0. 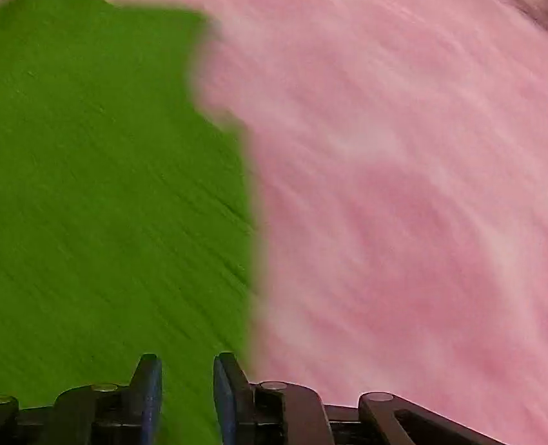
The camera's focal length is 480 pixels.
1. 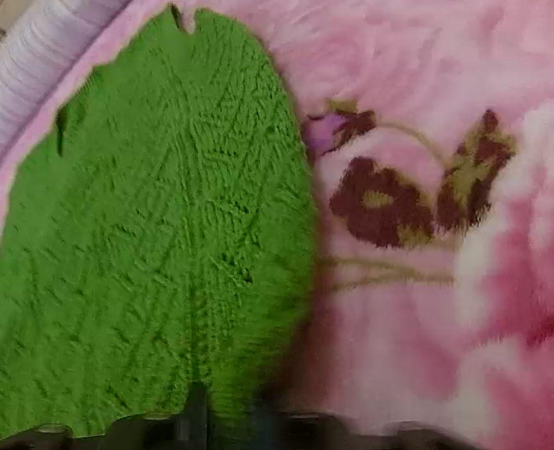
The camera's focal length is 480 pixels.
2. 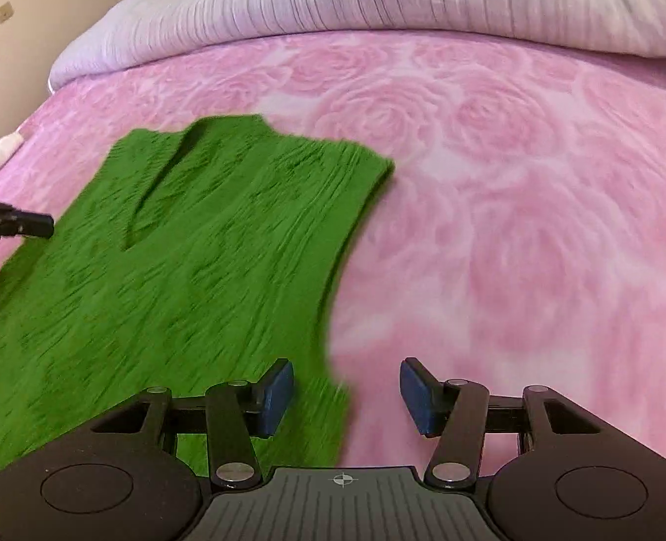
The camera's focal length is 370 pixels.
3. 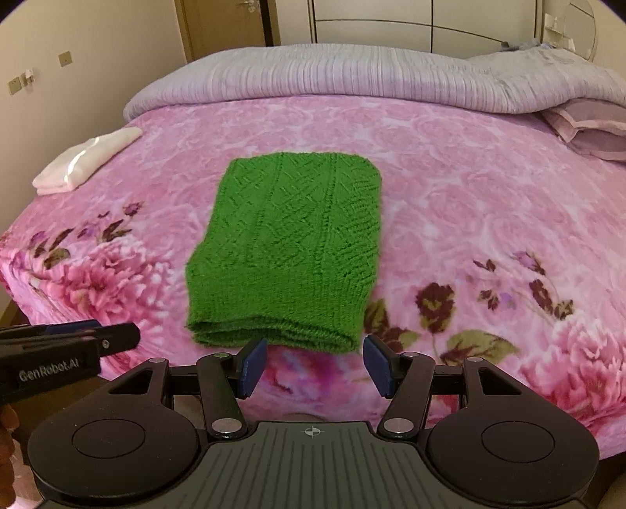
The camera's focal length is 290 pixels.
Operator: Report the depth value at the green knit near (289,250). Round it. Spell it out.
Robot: twenty-six centimetres
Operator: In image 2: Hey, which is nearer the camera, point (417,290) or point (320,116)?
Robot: point (417,290)
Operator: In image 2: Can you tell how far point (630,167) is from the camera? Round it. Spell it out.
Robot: twenty-one centimetres
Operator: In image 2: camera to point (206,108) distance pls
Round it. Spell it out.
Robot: thirty-eight centimetres
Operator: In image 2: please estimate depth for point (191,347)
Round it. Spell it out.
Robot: eighteen centimetres
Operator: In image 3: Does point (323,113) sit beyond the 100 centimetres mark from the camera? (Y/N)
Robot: N
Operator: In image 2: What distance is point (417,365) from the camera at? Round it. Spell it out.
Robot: thirteen centimetres
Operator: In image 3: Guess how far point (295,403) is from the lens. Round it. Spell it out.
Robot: twenty-three centimetres
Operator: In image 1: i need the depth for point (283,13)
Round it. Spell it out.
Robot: twenty-nine centimetres
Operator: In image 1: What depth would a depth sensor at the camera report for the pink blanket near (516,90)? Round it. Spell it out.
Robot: fifteen centimetres
